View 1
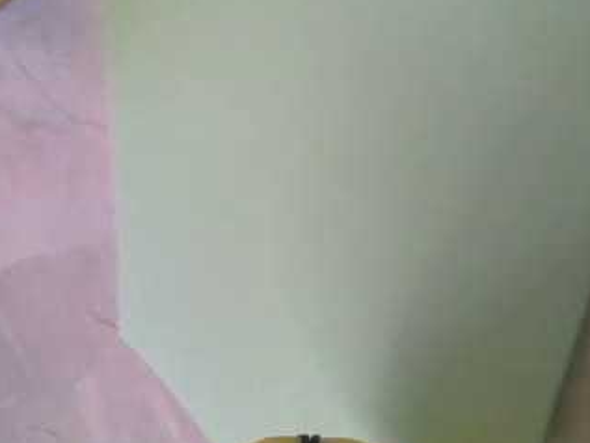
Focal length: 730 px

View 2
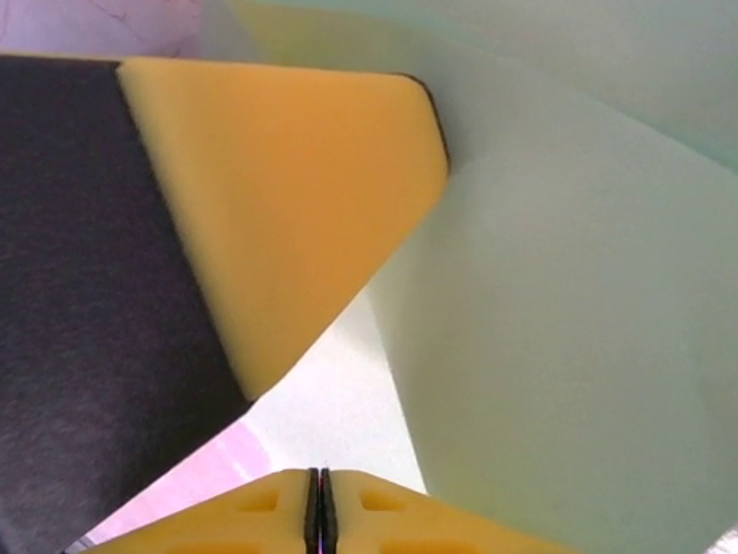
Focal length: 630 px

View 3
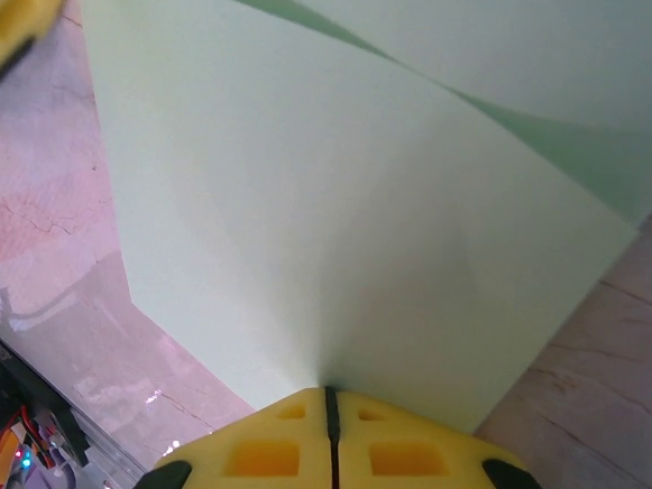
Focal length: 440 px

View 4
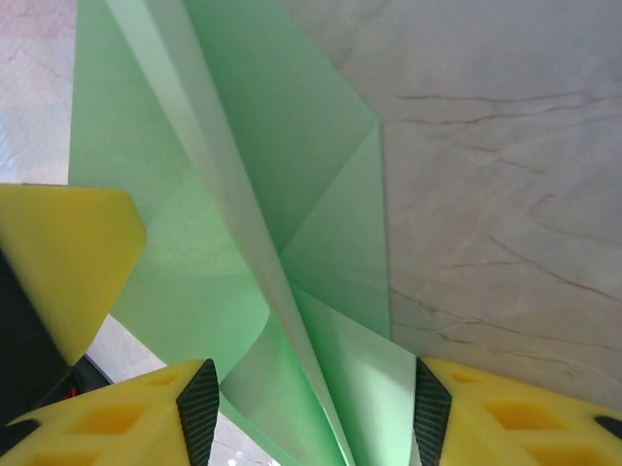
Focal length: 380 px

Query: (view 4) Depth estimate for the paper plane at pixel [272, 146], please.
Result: 9.8 centimetres
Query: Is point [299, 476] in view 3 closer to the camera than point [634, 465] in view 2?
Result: yes
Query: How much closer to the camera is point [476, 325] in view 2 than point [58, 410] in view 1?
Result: 12.7 centimetres
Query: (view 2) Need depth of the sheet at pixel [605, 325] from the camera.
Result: 8.4 centimetres
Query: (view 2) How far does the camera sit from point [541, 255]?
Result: 8.5 centimetres
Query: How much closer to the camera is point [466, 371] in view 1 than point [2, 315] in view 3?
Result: 19.6 centimetres
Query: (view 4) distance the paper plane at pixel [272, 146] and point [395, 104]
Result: 3.5 centimetres
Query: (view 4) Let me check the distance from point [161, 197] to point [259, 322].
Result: 4.8 centimetres
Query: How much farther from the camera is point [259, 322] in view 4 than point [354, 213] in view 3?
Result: 5.3 centimetres
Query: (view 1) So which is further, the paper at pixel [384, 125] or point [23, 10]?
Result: point [23, 10]
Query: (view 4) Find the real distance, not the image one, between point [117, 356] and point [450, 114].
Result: 27.5 centimetres
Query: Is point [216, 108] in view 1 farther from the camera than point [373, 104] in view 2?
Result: yes
